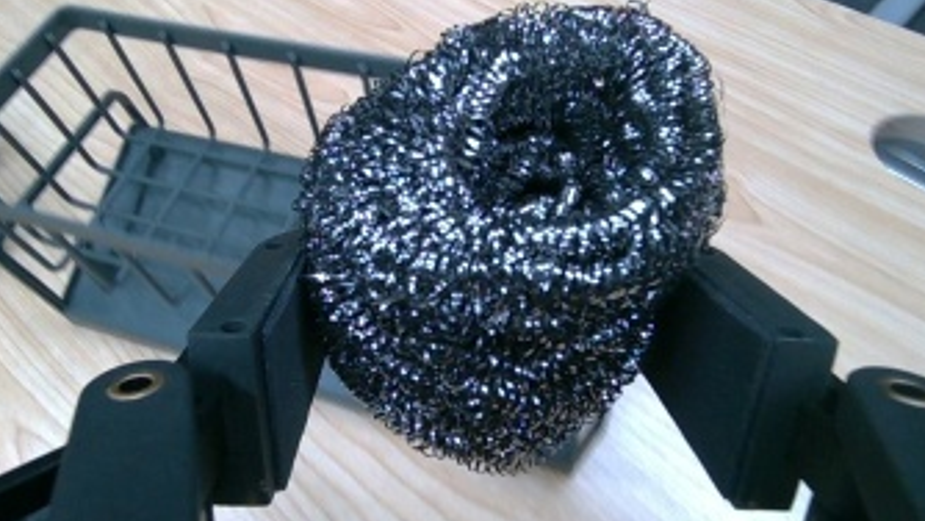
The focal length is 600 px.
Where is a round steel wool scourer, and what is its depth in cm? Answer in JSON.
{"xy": [510, 206], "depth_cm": 7.3}
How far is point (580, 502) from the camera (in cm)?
21.9
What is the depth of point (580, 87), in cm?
7.8
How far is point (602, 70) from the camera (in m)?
0.079
